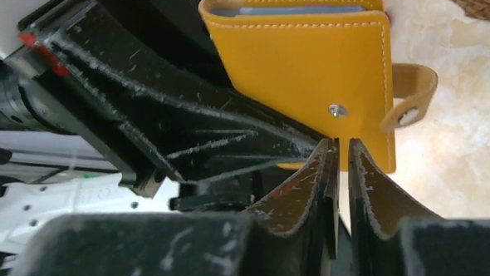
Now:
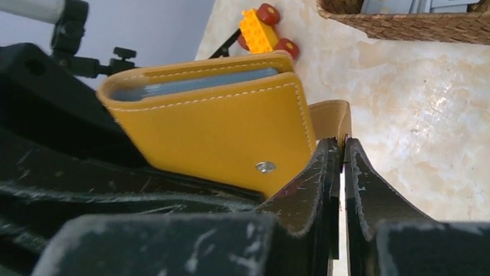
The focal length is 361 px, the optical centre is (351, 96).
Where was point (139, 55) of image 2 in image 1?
hidden
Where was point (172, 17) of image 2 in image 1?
out of view
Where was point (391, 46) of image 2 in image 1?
[489, 27]
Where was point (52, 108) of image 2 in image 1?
[174, 18]
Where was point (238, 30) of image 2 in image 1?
out of view
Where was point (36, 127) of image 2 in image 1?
[159, 34]
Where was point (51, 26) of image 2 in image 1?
out of view
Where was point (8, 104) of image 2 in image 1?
[143, 8]
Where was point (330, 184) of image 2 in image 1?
on the gripper
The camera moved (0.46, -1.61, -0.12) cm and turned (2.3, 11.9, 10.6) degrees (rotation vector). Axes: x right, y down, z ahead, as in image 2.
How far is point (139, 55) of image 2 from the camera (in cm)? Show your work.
In image 1: hidden, so can't triangulate
Estimated depth ≈ 57.8 cm
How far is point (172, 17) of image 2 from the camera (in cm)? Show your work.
In image 1: out of view, so can't triangulate
Estimated depth ≈ 58.8 cm
